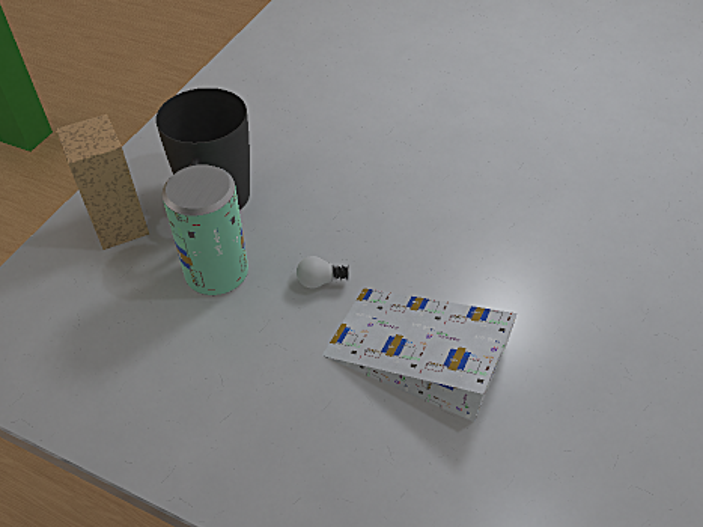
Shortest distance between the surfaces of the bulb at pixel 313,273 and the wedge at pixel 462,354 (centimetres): 1.7 cm
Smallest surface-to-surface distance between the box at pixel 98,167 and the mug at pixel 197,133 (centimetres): 4.1 cm
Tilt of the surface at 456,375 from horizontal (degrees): 18°
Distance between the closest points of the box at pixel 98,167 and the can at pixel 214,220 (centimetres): 6.5 cm
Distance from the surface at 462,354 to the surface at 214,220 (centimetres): 24.8 cm
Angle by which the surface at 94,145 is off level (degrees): 0°
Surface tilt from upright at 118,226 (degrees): 0°
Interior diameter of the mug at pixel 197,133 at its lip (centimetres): 9.1 cm
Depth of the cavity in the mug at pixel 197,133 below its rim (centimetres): 11.0 cm
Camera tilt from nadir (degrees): 41°
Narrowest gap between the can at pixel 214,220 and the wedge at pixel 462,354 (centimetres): 11.2 cm
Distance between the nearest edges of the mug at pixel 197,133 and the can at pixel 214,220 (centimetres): 0.5 cm
